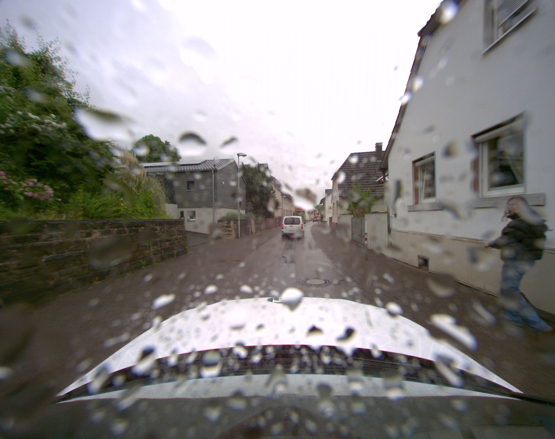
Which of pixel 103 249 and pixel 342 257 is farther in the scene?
pixel 342 257

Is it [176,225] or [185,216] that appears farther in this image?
[185,216]

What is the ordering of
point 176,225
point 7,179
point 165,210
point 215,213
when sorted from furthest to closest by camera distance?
point 215,213
point 165,210
point 176,225
point 7,179

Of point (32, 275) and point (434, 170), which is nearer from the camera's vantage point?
point (32, 275)

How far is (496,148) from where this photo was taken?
4.17 m

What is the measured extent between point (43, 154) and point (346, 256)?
9568 millimetres

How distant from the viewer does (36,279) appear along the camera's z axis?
3694 mm

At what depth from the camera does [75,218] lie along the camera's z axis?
16.7 ft

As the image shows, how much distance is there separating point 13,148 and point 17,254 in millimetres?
2682

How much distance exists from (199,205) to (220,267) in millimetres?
10881

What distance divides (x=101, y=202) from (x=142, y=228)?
1203 millimetres

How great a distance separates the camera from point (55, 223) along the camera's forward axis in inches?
161

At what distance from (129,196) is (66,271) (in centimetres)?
441

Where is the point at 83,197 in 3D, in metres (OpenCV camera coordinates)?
(-5.12, -0.52, 5.38)

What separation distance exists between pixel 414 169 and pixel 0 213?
31.2 feet

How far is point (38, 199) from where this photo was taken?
4.41 metres

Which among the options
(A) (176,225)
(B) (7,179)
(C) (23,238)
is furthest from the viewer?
(A) (176,225)

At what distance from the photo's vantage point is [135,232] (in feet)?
20.2

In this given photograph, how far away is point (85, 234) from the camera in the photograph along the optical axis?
15.4ft

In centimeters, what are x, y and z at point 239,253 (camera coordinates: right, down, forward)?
(-187, 154, 935)

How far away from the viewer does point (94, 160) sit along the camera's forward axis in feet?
19.0

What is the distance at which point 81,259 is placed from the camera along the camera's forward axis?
177 inches

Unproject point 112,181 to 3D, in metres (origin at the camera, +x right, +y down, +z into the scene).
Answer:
(-6.35, -1.37, 7.82)
